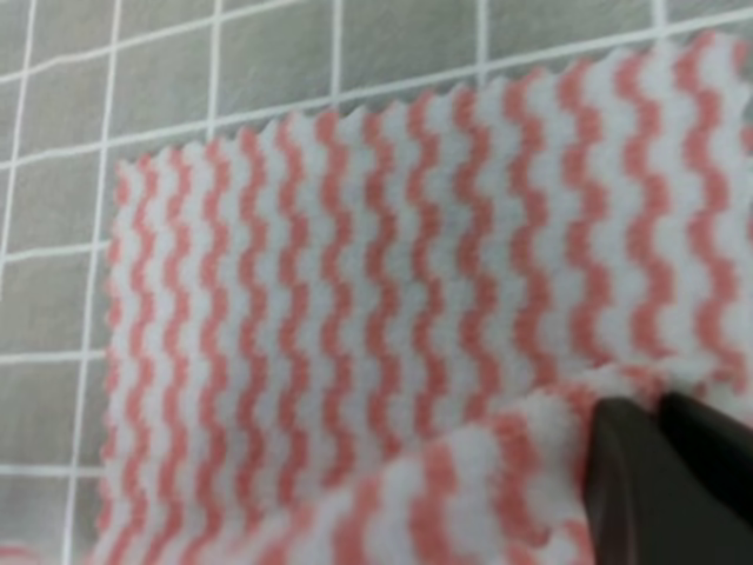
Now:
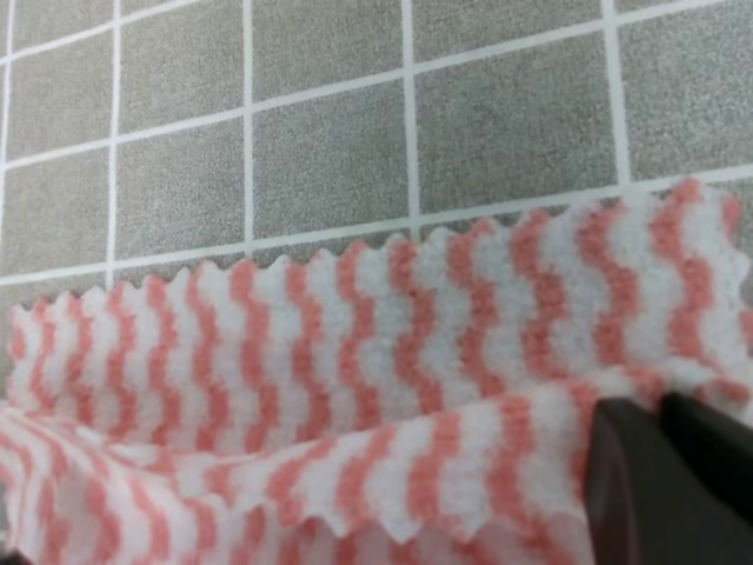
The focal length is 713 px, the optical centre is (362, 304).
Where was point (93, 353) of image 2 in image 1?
[190, 201]
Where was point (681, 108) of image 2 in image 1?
out of view
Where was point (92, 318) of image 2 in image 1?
[189, 172]
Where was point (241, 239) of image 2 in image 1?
[324, 98]
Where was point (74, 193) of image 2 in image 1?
[175, 71]
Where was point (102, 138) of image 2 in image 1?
[202, 23]
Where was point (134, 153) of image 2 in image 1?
[230, 34]
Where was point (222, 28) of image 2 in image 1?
out of view
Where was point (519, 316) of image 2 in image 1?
[565, 141]
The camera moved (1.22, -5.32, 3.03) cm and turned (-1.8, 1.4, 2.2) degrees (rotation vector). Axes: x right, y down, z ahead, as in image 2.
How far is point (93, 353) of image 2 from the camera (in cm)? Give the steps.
In image 1: (190, 201)
Lens distortion: small
Without the rotation = (190, 201) rotated by (1.8, -1.4, -2.2) degrees = (166, 184)
Disparity in y = 184 - 353 = -169 px
Pixels from centre = 184 - 304 = -120 px
Depth = (focal length · move down - pixels from centre · move ahead) / disparity = (713 · (-5.32) - (-120) · 3.03) / (-169) = (-3793.16 - (-363.6)) / (-169) = -3429.56 / (-169) = 20.3 cm
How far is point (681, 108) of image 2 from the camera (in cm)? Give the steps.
In image 1: out of view, so can't triangulate
Depth ≈ 15.1 cm
